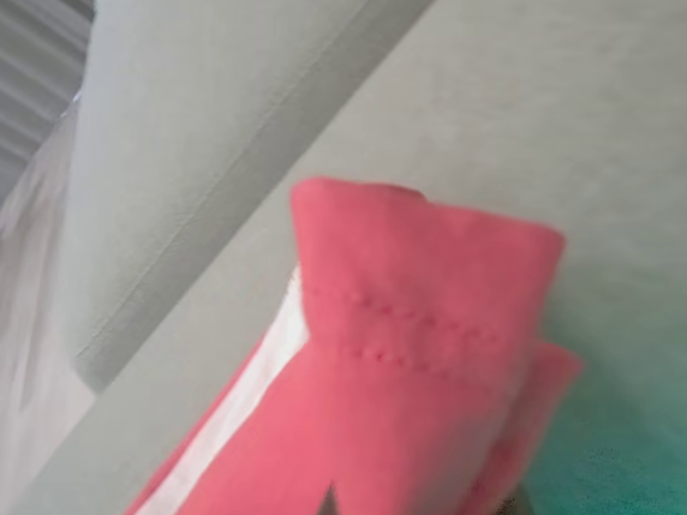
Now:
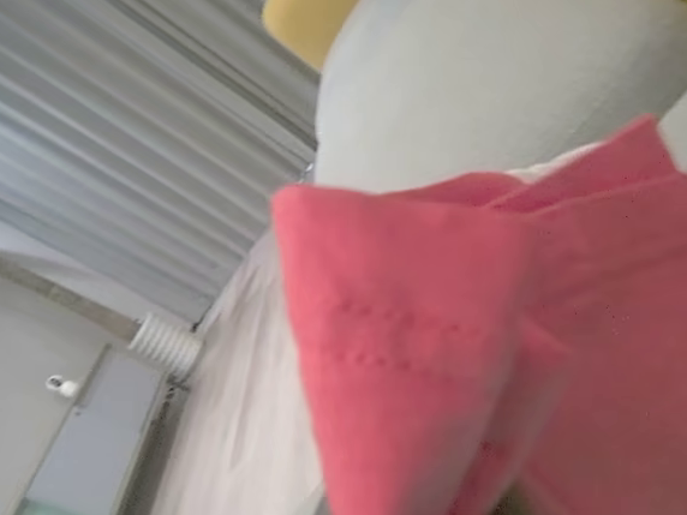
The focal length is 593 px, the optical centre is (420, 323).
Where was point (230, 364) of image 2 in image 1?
[15, 288]
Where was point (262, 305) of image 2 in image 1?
[52, 218]
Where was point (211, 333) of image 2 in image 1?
out of view
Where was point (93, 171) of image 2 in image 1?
out of view
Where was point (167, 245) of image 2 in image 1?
out of view
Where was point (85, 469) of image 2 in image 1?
out of view
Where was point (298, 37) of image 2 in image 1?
out of view
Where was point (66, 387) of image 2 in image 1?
out of view
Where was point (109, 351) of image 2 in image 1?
out of view
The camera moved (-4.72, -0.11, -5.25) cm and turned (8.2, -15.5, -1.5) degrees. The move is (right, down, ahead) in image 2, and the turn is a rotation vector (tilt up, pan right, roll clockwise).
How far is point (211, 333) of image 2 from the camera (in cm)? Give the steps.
Match in image 1: out of view, so can't triangulate
Depth by eye: about 349.7 cm
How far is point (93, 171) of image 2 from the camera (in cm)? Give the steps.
Match in image 1: out of view, so can't triangulate
Depth by eye: about 357.5 cm
